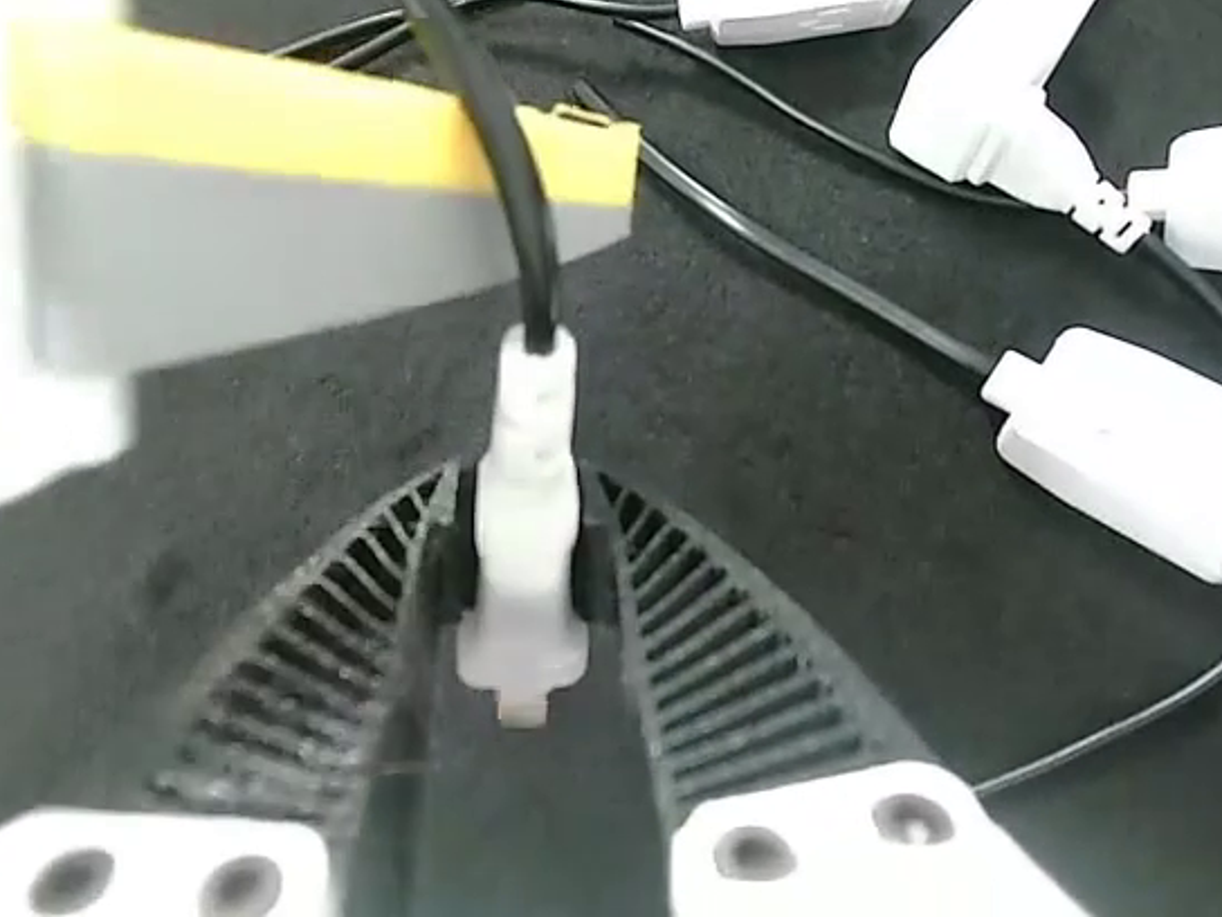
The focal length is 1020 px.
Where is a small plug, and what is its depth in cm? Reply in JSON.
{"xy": [522, 605], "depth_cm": 12.2}
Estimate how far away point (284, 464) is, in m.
0.24
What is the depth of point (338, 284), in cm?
9.9
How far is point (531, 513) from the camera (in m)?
0.12
